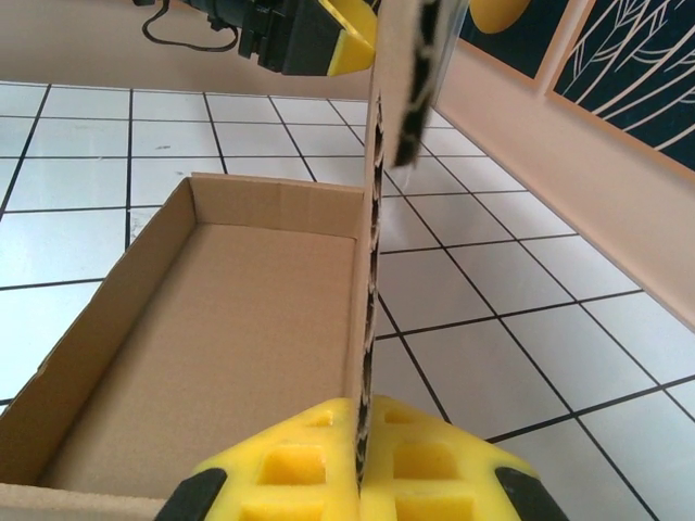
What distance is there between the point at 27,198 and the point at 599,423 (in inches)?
20.40

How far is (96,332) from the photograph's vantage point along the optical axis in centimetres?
25.7

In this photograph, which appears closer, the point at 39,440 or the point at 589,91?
the point at 39,440

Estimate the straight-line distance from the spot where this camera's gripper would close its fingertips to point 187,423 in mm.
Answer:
190

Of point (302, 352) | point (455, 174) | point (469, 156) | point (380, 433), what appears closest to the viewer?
point (380, 433)

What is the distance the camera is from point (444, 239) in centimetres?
46.4

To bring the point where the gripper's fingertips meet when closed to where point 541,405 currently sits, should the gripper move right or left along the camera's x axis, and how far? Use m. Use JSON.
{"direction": "right", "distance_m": 0.143}

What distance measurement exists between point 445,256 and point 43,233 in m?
0.37

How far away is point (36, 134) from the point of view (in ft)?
1.57

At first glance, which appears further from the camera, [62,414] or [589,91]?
[589,91]

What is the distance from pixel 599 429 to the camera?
0.31 metres

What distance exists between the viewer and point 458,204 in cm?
52.9

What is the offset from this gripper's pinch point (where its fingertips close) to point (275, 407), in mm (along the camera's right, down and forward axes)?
(-46, 53, 168)

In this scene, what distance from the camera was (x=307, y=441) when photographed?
0.07 meters

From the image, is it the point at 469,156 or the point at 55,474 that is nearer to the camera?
the point at 55,474

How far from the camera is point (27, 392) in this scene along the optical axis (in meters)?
0.21

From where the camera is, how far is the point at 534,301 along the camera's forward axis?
0.41 meters

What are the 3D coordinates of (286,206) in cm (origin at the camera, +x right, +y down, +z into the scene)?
(-5.4, -5.2, 38.2)

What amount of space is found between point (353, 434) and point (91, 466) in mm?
217

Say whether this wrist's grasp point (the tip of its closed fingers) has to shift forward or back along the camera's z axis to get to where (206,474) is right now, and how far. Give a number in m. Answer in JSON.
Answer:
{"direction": "back", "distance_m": 0.031}

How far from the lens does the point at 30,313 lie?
29.7 cm

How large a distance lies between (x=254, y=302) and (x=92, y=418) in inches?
4.97

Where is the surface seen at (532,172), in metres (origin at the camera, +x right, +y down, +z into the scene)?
(0.275, -0.138, 0.634)

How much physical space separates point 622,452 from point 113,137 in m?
0.58

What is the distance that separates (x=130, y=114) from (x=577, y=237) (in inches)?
23.07

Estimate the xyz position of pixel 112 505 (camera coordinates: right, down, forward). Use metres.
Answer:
(-0.091, 0.093, 0.164)

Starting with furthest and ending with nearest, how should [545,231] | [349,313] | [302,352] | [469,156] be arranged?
[469,156] → [545,231] → [349,313] → [302,352]
